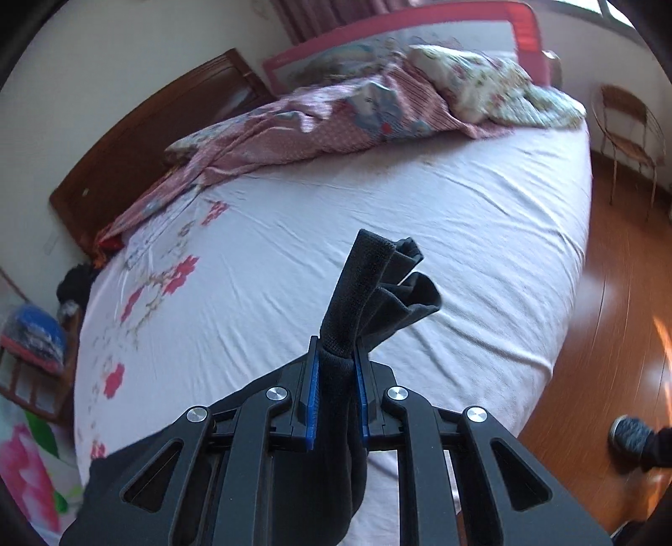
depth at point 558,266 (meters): 0.216
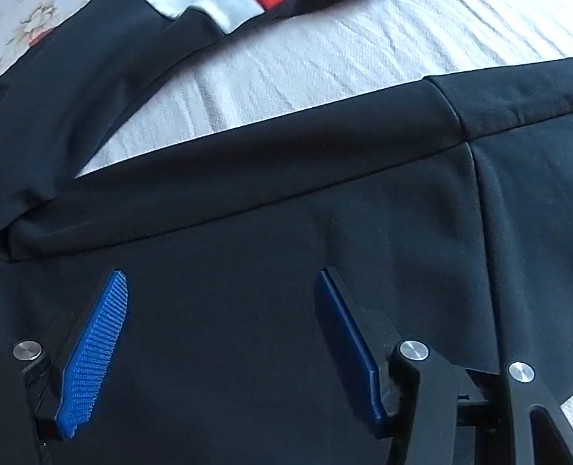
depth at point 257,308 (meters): 0.190
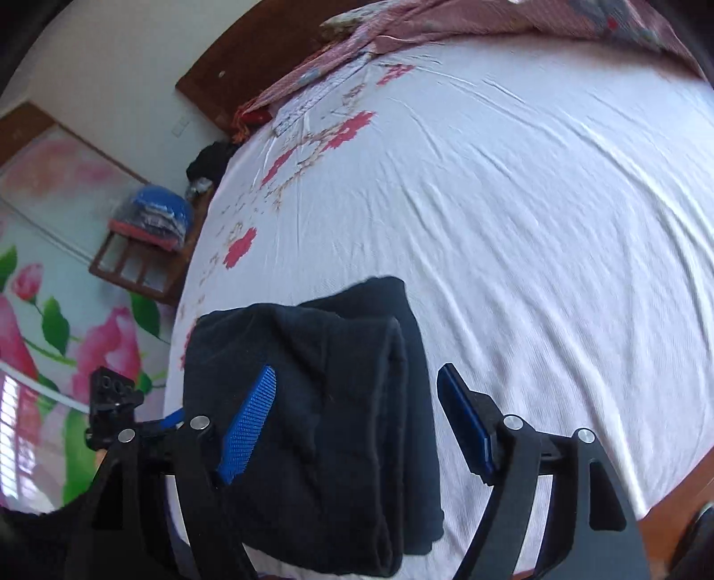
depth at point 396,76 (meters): 0.435
